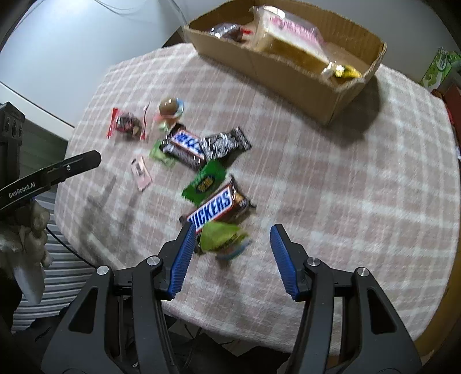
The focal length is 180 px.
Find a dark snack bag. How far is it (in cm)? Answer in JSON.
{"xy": [180, 143], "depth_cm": 18.3}
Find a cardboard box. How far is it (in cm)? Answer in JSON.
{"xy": [322, 99], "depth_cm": 13.0}
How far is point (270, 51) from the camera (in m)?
0.135
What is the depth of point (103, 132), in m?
0.262
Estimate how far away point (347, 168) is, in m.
0.151
